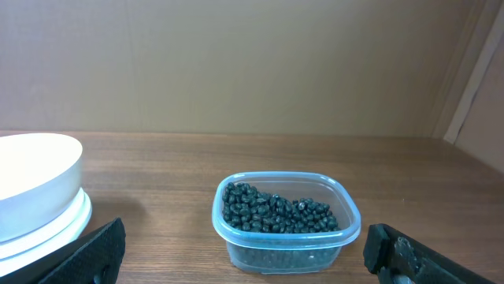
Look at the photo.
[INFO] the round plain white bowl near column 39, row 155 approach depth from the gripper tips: 242 mm
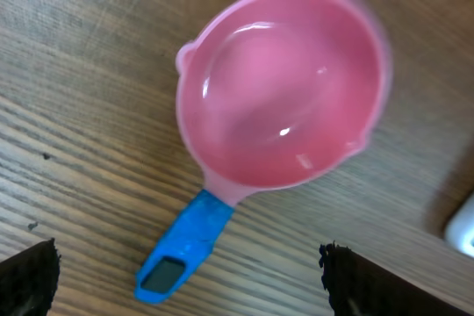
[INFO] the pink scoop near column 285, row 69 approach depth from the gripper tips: 52 mm
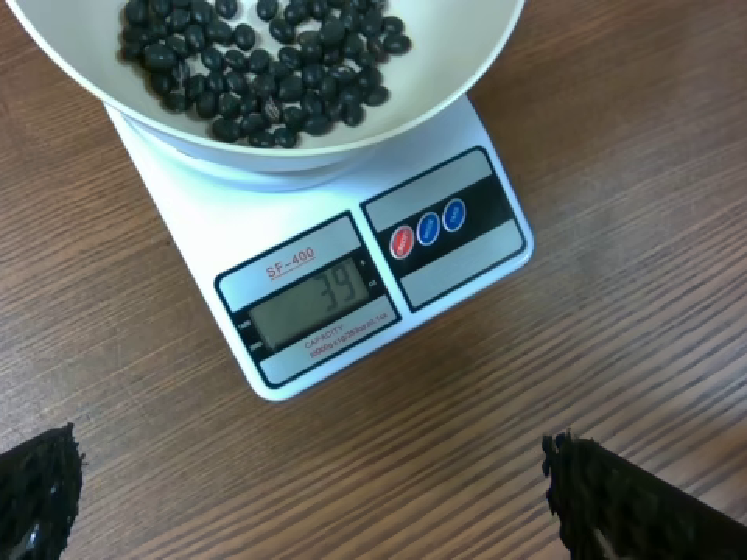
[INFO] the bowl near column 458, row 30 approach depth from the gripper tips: 136 mm
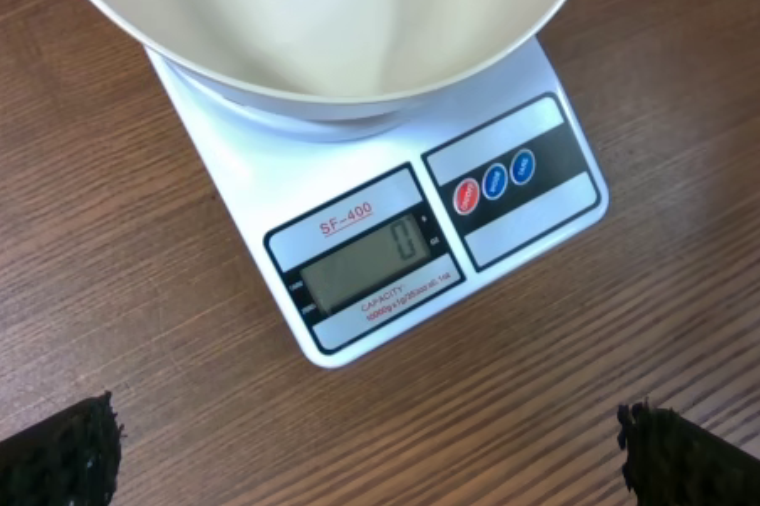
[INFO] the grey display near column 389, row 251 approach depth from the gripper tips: 129 mm
